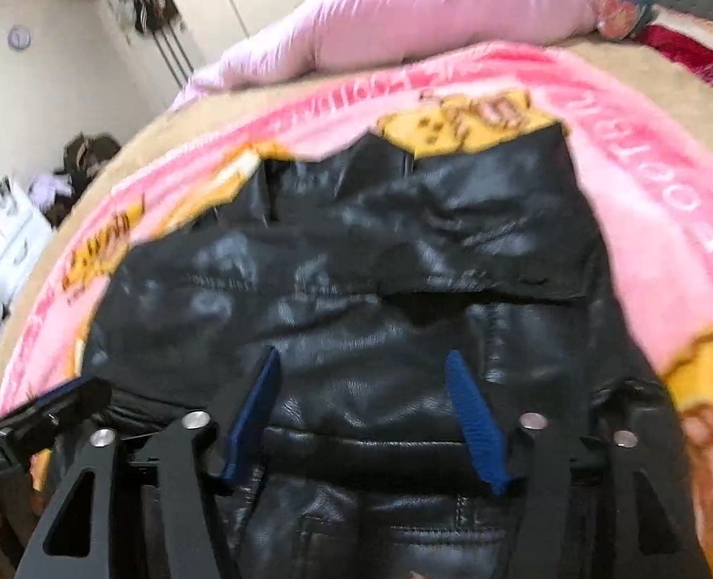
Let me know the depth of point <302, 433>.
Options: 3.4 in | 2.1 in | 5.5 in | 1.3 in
5.5 in
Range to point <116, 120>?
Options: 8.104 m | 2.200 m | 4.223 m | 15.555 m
2.200 m
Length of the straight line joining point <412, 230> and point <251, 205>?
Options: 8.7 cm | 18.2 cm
18.2 cm
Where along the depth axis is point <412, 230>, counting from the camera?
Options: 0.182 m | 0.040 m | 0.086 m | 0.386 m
0.182 m
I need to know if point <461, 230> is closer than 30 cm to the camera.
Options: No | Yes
Yes
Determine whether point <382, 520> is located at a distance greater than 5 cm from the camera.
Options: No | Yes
Yes
